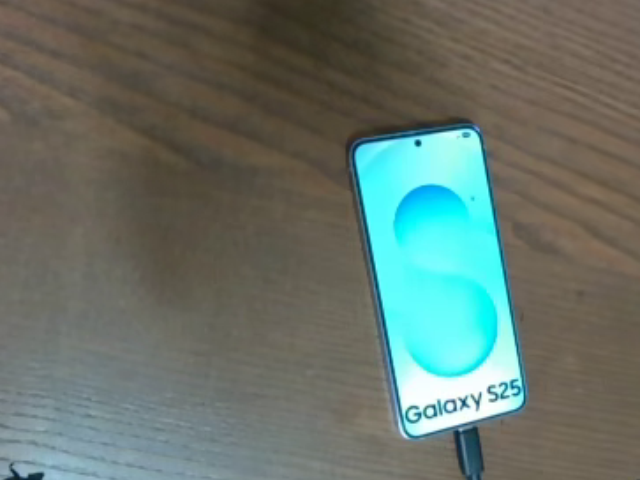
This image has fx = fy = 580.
depth of the phone (centimeters): 27.4
the phone end-to-end length (centimeters): 14.5
